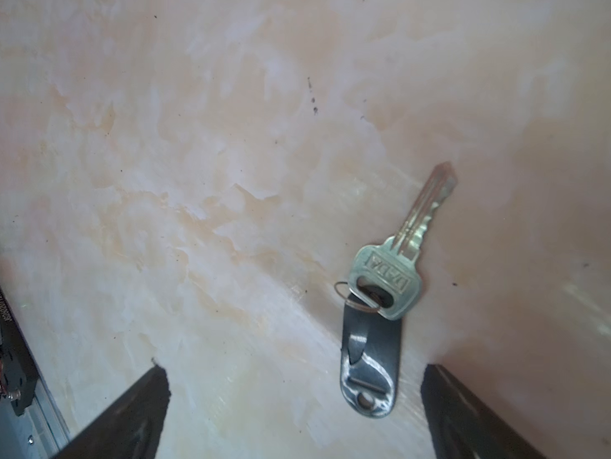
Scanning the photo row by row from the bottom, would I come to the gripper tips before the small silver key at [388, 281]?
Yes
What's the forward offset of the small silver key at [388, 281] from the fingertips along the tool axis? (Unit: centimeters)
Approximately 2 cm
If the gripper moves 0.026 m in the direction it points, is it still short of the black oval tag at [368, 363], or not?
No
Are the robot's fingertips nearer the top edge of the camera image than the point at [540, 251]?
No
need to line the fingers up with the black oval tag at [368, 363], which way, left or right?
Right
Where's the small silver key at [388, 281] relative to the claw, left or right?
Right
